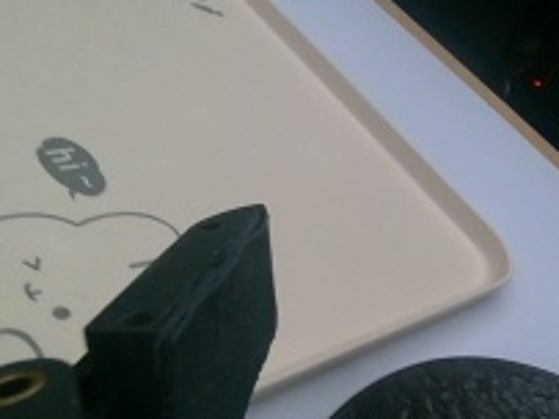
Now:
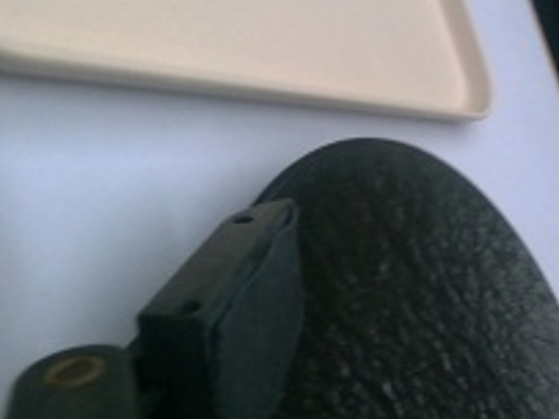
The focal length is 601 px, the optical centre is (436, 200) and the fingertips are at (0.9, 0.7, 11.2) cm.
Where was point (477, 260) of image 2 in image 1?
out of view
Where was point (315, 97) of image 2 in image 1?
[342, 355]
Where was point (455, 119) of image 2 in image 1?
[485, 295]
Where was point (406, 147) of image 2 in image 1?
[426, 364]
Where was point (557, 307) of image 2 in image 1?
out of view
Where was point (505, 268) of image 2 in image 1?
out of view
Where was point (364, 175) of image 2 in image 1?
[389, 414]
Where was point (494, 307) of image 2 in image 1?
out of view
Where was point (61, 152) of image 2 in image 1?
out of view
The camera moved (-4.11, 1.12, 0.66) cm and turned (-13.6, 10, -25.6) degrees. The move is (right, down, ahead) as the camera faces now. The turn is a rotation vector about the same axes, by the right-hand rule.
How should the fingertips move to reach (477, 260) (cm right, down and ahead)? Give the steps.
Match in image 1: out of view, so can't triangulate
Depth: about 21.7 cm
Right of the camera = (x - centre x) * depth / focal length = (477 - 436) * 21.7 / 601 = 1.5 cm
Down from the camera = (y - centre y) * depth / focal length = (260 - 200) * 21.7 / 601 = 2.2 cm
From the fingertips = (right, down, depth) - fingertips = (1.5, 2.2, 21.7) - (0.9, 0.7, 11.2) = (0.6, 1.5, 10.5) cm
If I closed now, would that point be between the fingertips? no
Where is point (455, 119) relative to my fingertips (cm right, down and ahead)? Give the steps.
Match in image 1: (485, 295)
Lens distortion: small
Corrected for the turn = (485, 295) rotated by (13.6, -10, 25.6) degrees = (369, 144)
Disparity in x = 369 - 455 = -86 px
Pixels from centre = 369 - 436 = -67 px
Depth = (focal length * move right - pixels from centre * move ahead) / disparity = (601 * (-4.11) - (-67) * 0.66) / (-86) = (-2470.11 - (-44.22)) / (-86) = -2425.89 / (-86) = 28.2 cm
Right of the camera = (x - centre x) * depth / focal length = (455 - 436) * 28.2 / 601 = 0.9 cm
Down from the camera = (y - centre y) * depth / focal length = (119 - 200) * 28.2 / 601 = -3.8 cm
From the fingertips = (right, down, depth) - fingertips = (0.9, -3.8, 28.2) - (0.9, 0.7, 11.2) = (0.0, -4.5, 17.0) cm
If I closed now, would that point be between the fingertips? no
